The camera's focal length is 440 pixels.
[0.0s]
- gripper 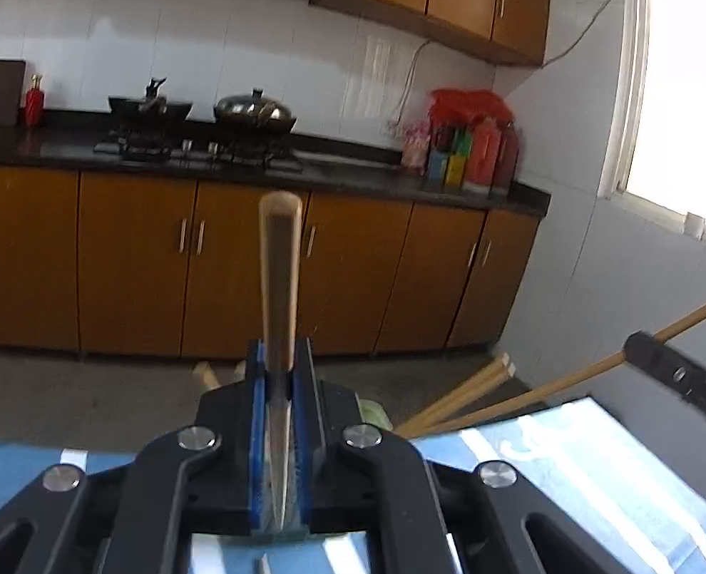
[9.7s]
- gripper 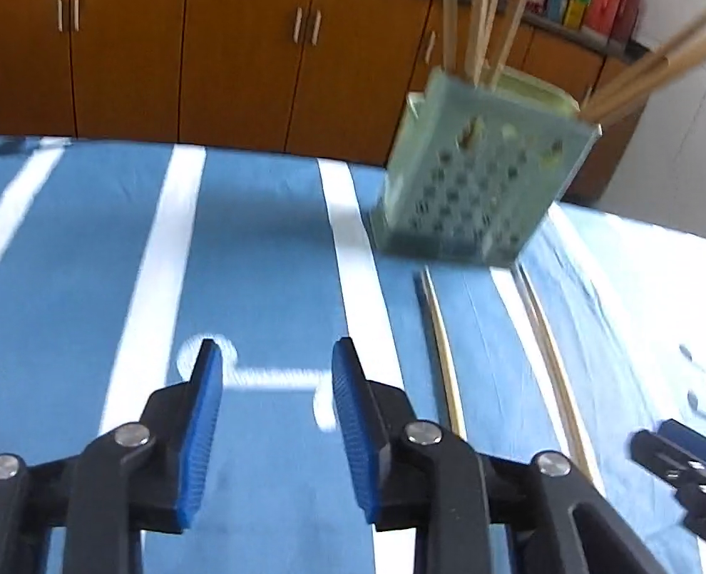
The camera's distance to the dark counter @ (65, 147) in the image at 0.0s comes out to 3.8 feet.
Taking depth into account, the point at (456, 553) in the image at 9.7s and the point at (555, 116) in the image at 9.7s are 0.9 feet apart.
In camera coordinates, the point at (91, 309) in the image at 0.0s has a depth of 4.2 feet.
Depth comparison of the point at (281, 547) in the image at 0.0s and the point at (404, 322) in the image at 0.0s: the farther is the point at (404, 322) in the image at 0.0s.
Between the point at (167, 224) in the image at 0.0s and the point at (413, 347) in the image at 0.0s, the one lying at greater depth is the point at (413, 347) in the image at 0.0s.
